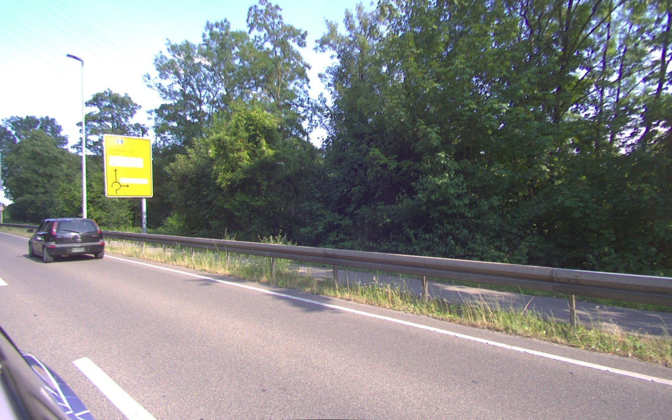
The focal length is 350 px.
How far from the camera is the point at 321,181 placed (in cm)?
1444

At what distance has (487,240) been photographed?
8.48m

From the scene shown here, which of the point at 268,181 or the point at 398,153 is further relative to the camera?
the point at 268,181

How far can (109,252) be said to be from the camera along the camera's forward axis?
30.6ft

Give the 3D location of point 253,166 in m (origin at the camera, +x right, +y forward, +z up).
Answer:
(-3.18, 14.48, 1.70)

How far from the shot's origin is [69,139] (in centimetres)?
7873

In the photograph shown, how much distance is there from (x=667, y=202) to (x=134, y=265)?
41.5 ft

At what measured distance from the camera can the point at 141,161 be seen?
66.9ft

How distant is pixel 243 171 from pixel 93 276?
22.7 ft

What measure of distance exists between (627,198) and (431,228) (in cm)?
421

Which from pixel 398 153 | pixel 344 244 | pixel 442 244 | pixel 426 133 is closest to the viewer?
pixel 442 244

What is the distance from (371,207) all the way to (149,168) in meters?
15.5

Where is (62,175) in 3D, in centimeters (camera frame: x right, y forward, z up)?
(-3903, 5079, 478)

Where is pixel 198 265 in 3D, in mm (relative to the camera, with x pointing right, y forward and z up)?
(-3738, 9849, -1549)

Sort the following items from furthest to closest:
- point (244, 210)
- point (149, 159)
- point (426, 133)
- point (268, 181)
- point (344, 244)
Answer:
point (149, 159) → point (244, 210) → point (268, 181) → point (344, 244) → point (426, 133)

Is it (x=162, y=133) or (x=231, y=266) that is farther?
(x=162, y=133)

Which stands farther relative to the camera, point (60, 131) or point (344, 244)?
point (60, 131)

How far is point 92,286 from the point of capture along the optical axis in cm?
736

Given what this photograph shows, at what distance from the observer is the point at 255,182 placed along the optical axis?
616 inches

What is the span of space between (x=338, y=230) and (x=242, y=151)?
5771 millimetres

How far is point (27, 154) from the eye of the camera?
50.4 meters

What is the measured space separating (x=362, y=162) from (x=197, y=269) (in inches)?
235

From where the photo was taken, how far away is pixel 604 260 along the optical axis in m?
8.35
